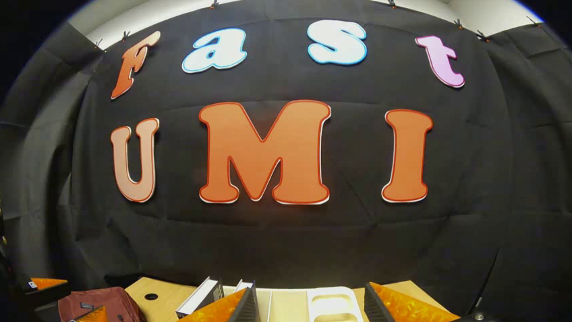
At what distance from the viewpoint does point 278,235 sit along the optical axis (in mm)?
580

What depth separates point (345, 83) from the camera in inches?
22.00

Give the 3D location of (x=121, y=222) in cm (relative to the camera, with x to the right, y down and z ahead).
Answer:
(-63.3, 22.5, 61.5)

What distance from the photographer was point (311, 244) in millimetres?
577

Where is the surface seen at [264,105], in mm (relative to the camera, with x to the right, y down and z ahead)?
(-58, -170, 568)

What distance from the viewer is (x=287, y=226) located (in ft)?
1.88

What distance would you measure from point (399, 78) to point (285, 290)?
2.355 feet

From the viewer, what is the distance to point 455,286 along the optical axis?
539 millimetres

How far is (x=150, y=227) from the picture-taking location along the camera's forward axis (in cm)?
61.0

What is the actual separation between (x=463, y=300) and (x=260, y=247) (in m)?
0.99

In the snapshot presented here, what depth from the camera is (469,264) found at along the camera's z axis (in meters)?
0.53

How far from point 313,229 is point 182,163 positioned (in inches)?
17.25

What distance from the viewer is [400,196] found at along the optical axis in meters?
0.54

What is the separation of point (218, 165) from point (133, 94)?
475mm

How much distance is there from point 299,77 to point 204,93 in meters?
0.28

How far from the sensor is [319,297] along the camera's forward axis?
37.3 centimetres

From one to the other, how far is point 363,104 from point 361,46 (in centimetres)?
24.5

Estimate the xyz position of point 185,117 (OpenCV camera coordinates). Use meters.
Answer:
(-0.296, -0.155, 0.589)
